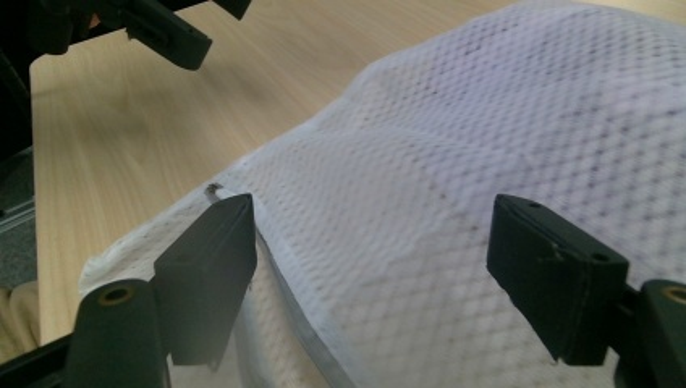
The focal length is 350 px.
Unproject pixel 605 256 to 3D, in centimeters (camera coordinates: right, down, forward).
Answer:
(5.1, 1.2, 6.8)

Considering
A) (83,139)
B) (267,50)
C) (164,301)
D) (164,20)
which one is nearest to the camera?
(164,301)

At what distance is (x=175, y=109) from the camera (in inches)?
11.23

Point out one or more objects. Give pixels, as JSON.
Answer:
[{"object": "mesh", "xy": [453, 162]}]

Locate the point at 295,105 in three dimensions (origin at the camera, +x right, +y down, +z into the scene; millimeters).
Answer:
(-36, -68, 272)

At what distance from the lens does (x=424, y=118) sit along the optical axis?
0.698ft

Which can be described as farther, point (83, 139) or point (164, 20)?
point (83, 139)

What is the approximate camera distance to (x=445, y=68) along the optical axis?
22.4 cm

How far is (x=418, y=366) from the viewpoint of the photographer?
140mm

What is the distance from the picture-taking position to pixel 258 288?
0.572 ft

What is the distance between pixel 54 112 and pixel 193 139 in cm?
14.6

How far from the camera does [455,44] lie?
22.7 centimetres

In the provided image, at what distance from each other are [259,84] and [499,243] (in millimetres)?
252

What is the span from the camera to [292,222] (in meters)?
0.193

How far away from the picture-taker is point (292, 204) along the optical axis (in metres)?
0.202

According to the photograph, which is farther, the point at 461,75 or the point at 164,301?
the point at 461,75

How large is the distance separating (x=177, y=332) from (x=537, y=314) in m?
0.080

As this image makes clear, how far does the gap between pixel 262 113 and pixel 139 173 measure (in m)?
0.096
